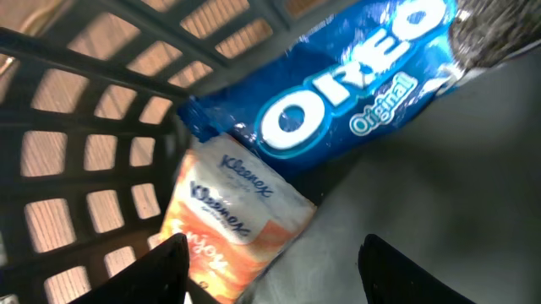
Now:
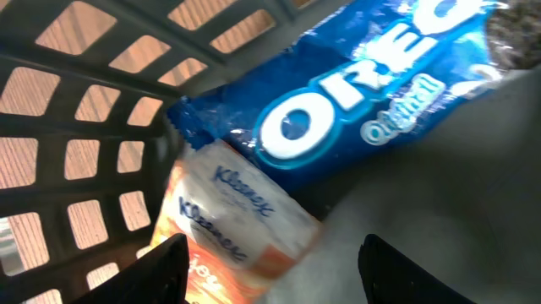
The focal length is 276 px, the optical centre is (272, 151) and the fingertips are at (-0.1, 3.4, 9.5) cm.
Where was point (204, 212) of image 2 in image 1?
[213, 193]
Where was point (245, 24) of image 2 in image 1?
[246, 32]
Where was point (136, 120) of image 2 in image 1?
[148, 118]
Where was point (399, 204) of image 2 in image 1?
[384, 191]
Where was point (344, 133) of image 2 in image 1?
[334, 125]
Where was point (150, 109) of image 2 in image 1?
[160, 108]
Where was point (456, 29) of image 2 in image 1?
[427, 34]
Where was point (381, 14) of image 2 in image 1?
[364, 22]
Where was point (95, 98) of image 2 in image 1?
[112, 97]
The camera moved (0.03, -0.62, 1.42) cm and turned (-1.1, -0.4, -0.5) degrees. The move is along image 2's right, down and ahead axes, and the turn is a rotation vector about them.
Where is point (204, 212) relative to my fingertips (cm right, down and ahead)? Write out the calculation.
Match in image 1: (213, 193)
Lens distortion: small
With the camera's turn undone = (213, 193) rotated by (1.1, 0.4, 0.5) degrees = (215, 187)
Shift in y = 187 - 212 = -25 px
Pixels from centre = 187 - 151 = 36 px
Depth = (focal length * move down - pixels from centre * move ahead) / shift = (276 * (-0.62) - 36 * 1.42) / (-25) = (-171.12 - 51.12) / (-25) = -222.24 / (-25) = 8.9 cm
Right of the camera = (x - centre x) * depth / focal length = (204 - 272) * 8.9 / 276 = -2.2 cm
Down from the camera = (y - centre y) * depth / focal length = (212 - 151) * 8.9 / 276 = 2.0 cm
Offset = (right, down, depth) - fingertips = (-2.2, 2.0, 8.9) - (-0.1, 3.4, 9.5) = (-2.1, -1.4, -0.6) cm
Would the fingertips close on that exact spot? maybe
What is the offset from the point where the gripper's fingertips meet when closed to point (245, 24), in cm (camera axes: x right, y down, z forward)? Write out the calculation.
Match in image 1: (246, 32)
Lens distortion: small
With the camera's turn undone = (246, 32) rotated by (1.1, 0.4, 0.5) degrees = (249, 26)
Shift in x = 249 - 245 = 4 px, too small to triangulate
Depth ≈ 10.9 cm
Right of the camera = (x - centre x) * depth / focal length = (245 - 272) * 10.9 / 276 = -1.1 cm
Down from the camera = (y - centre y) * depth / focal length = (24 - 151) * 10.9 / 276 = -5.0 cm
Offset = (right, down, depth) - fingertips = (-1.1, -5.0, 10.9) - (-0.1, 3.4, 9.5) = (-1.0, -8.4, 1.4) cm
Would the fingertips close on that exact spot? no
